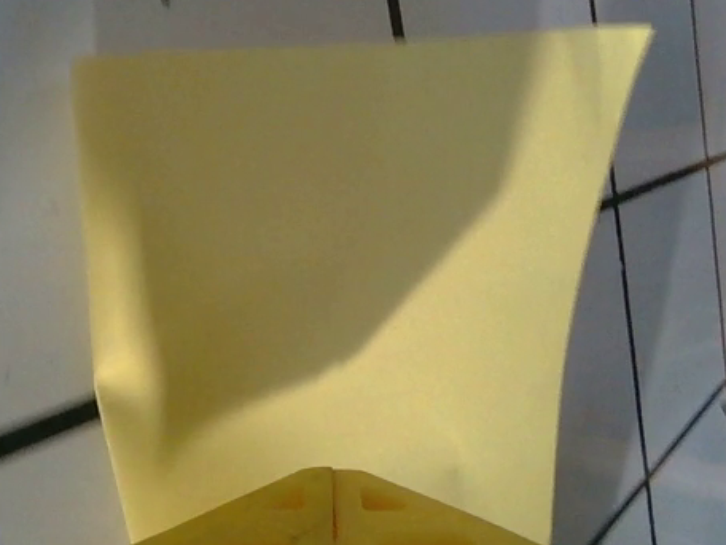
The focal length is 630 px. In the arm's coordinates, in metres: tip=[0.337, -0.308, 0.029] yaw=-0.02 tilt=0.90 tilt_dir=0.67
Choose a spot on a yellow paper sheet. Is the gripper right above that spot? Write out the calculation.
Yellow paper sheet: pixel (339, 233)
Going straight down, the gripper lands at: (252, 479)
Error right in the picture ~ 0.003 m
Error up in the picture ~ 0.041 m
Picture right, in the arm's axes = (cos(yaw), sin(yaw)) = (cos(-0.02), sin(-0.02)) = (1.000, -0.020)
Picture up, in the arm's axes = (-sin(yaw), cos(yaw)) = (0.020, 1.000)
Move = error right * picture right + error up * picture up = 0.003 * (1.000, -0.020) + 0.041 * (0.020, 1.000) = (0.004, 0.041) m
Target = tip + move = (0.337, -0.308) + (0.004, 0.041) = (0.341, -0.267) m
Distance to move = sqrt(0.004**2 + 0.041**2) = 0.041 m
Lined up (within 0.02 m)? 0.041 >= 0.02, so no
